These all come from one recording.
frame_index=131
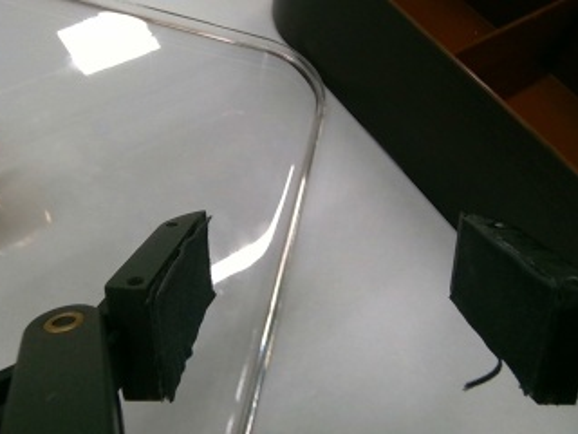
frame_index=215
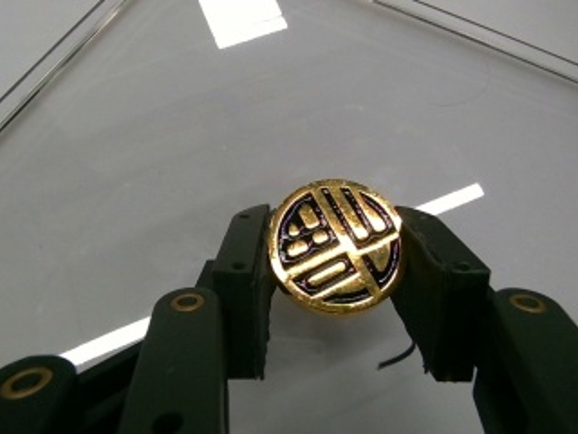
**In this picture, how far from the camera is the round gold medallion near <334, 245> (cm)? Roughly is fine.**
9

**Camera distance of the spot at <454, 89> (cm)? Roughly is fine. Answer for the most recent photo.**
16

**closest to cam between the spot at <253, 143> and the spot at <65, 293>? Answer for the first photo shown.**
spot at <65, 293>

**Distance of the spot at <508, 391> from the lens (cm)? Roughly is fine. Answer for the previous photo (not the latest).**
15

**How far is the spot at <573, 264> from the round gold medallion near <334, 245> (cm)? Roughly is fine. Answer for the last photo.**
10

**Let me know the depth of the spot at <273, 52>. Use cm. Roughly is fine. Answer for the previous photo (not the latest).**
22

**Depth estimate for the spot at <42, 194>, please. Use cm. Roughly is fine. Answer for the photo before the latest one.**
16

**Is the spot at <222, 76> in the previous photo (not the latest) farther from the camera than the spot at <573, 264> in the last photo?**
Yes.

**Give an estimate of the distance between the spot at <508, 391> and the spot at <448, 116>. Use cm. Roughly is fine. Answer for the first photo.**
11

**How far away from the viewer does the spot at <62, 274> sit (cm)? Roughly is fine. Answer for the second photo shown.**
12

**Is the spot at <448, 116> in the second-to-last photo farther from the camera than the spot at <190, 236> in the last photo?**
Yes.

